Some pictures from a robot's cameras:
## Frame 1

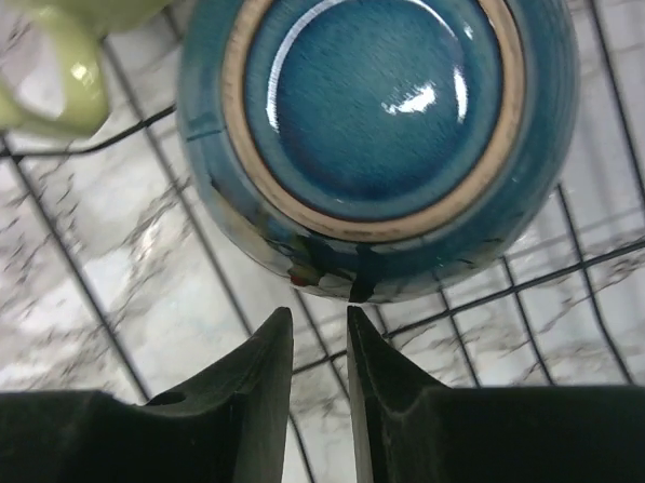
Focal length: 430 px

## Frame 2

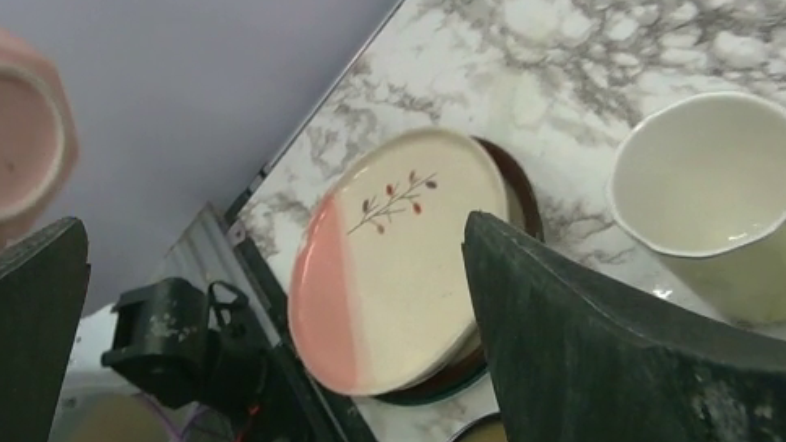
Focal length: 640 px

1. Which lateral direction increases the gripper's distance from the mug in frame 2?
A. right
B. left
B.
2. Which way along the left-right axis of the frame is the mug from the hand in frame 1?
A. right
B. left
B.
